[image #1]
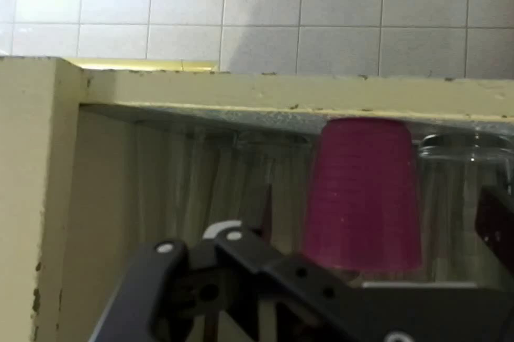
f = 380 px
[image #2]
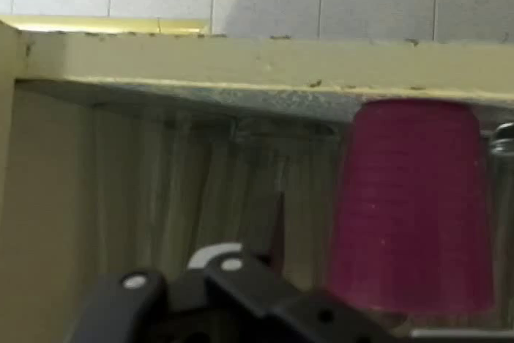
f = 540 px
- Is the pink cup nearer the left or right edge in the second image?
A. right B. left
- A
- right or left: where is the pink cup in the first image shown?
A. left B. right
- B
